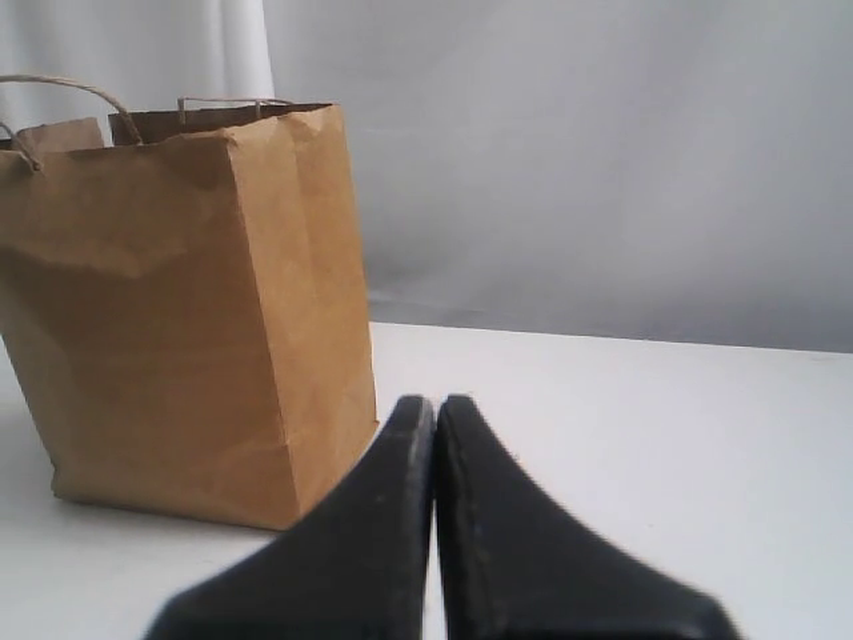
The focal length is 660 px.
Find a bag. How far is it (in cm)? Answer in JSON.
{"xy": [184, 292], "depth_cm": 39.8}
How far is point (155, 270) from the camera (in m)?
0.395
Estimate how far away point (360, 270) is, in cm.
53.9
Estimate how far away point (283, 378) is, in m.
0.429
